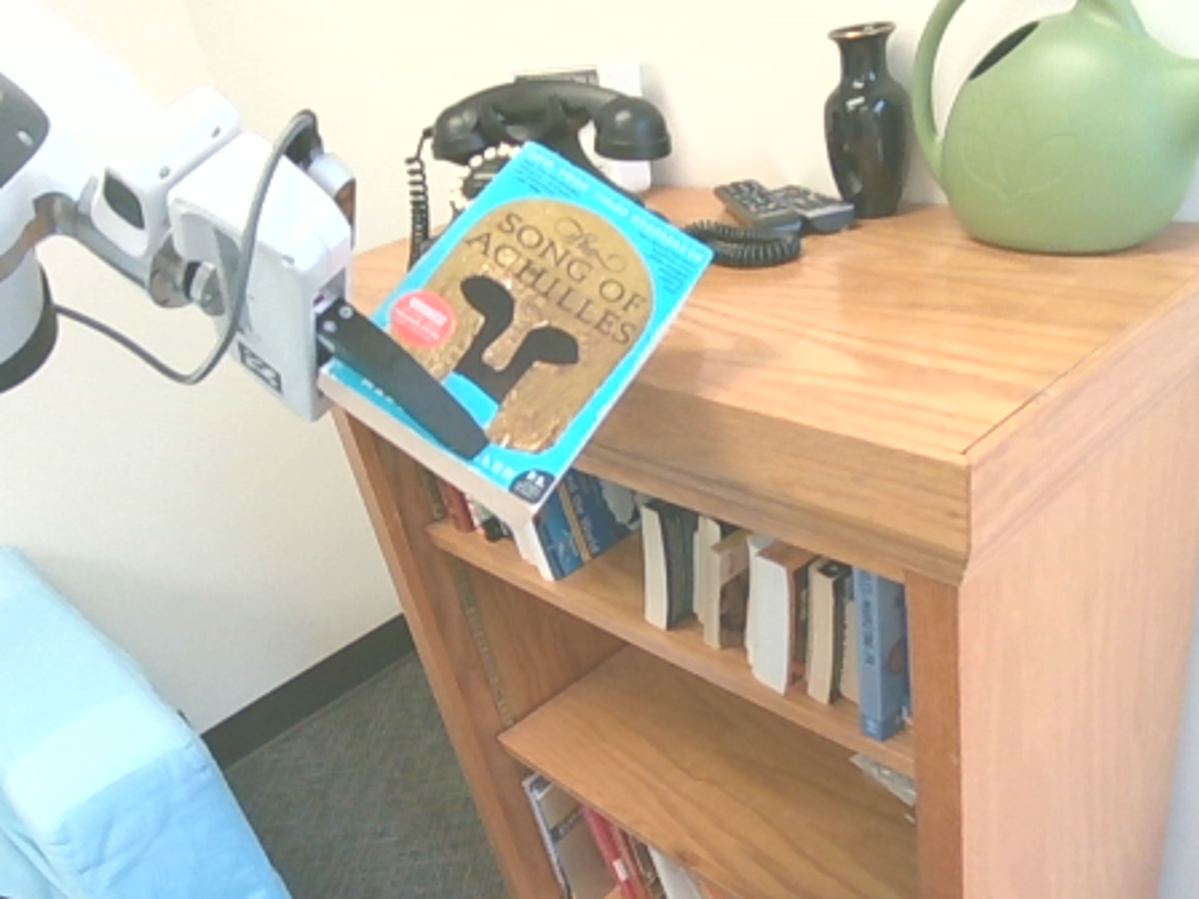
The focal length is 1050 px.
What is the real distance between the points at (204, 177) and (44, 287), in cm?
17.2
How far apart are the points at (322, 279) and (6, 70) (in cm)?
17.1
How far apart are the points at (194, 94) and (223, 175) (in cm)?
5.1
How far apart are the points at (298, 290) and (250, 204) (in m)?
0.04
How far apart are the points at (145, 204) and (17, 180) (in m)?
0.07
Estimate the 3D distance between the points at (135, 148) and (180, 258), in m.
0.07
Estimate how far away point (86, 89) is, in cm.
51.8
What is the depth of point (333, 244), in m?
0.49
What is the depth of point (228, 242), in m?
0.51
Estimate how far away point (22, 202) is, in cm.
50.6
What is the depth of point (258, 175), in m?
0.47
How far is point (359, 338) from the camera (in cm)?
54.4
